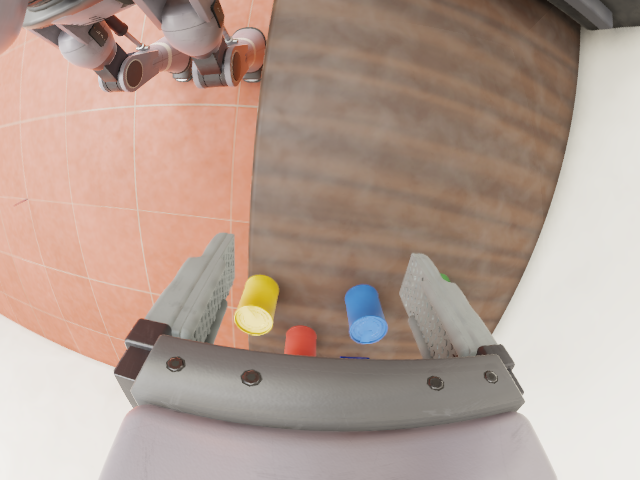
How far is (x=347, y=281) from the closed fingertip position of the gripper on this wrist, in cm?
30.1

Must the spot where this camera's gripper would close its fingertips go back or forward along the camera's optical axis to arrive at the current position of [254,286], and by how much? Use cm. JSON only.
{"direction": "forward", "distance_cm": 25.7}

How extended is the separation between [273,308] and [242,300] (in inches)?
1.81

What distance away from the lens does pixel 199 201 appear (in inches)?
46.72

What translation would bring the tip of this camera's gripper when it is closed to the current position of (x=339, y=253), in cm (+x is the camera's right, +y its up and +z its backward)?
(2.8, -0.6, -27.2)

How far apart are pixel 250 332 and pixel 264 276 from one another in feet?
0.30

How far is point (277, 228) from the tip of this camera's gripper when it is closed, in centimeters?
26.2

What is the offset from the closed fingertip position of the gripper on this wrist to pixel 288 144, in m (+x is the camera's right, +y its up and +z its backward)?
(-0.042, 0.139, -0.203)

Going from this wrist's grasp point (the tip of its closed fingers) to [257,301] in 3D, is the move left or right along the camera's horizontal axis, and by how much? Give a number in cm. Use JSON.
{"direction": "left", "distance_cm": 8.7}

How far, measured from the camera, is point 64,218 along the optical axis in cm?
119.2

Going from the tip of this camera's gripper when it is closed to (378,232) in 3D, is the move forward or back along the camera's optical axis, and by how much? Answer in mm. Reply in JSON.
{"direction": "forward", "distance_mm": 258}

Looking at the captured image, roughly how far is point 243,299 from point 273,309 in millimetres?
45

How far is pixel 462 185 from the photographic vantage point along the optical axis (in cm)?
38.0

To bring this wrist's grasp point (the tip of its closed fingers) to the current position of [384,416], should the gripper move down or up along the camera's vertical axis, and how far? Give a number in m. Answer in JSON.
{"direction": "down", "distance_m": 0.022}

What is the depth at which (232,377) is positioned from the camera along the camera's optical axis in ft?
0.18

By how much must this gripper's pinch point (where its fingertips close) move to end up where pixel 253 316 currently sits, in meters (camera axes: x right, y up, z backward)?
(-0.093, -0.092, -0.224)

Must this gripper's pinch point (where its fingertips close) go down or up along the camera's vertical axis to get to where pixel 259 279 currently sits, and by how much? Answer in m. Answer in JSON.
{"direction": "down", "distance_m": 0.046}

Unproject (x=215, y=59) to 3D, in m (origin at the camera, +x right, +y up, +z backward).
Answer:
(-0.229, 0.395, -0.507)

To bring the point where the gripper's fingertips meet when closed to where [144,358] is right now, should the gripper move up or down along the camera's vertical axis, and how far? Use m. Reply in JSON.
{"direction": "down", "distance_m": 0.019}

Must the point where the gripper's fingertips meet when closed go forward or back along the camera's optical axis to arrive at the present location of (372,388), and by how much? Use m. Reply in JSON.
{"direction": "back", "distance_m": 0.096}
